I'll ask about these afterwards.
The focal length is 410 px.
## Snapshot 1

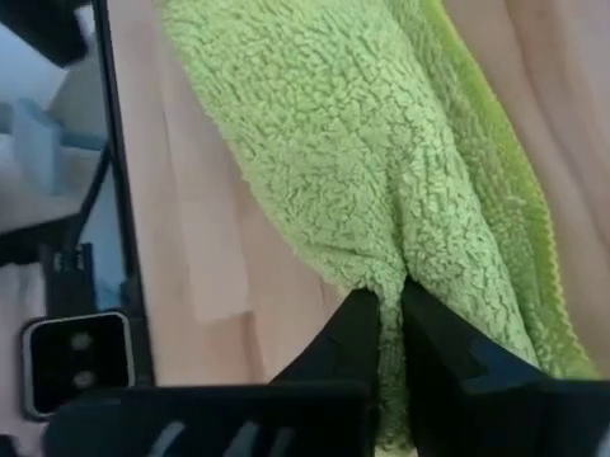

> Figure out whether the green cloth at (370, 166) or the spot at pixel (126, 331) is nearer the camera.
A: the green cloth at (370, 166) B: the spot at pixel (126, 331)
A
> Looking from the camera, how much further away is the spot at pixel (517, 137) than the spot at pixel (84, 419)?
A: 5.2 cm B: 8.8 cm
A
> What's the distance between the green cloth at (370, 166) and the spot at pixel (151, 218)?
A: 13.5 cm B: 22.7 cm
A
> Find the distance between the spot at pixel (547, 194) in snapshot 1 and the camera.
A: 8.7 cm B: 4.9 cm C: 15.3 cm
A
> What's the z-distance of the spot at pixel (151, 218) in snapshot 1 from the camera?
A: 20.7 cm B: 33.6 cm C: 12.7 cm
A
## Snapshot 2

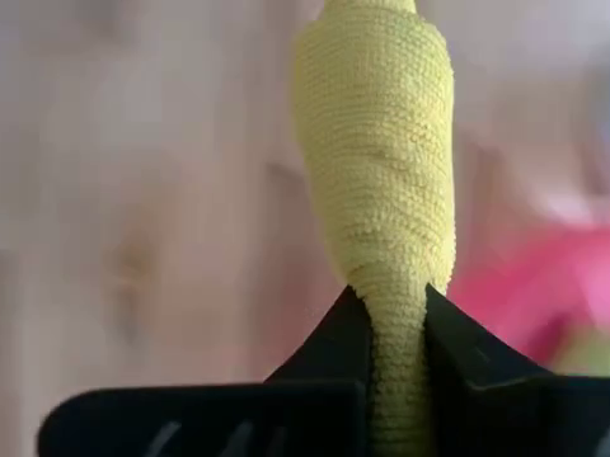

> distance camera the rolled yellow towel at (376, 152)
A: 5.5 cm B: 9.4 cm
B
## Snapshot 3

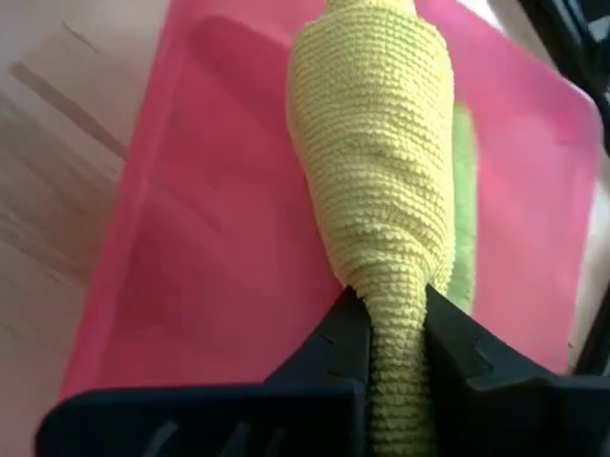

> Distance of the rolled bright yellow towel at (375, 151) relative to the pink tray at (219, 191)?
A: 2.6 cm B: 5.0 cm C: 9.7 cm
C
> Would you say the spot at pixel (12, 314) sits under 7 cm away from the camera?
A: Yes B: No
B
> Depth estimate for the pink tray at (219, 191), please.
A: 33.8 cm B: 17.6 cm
B
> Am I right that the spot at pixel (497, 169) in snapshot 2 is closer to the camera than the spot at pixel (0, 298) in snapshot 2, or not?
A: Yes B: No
B
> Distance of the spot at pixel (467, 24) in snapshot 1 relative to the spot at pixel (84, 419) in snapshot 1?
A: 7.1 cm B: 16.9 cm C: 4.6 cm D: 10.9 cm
D
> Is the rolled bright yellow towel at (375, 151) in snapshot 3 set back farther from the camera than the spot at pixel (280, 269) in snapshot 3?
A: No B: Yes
A
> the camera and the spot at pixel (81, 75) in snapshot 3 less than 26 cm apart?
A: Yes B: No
A
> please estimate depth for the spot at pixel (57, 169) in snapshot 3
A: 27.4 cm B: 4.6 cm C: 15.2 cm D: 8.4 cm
C
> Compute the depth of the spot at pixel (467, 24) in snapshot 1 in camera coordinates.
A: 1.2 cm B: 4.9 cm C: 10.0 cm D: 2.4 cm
C
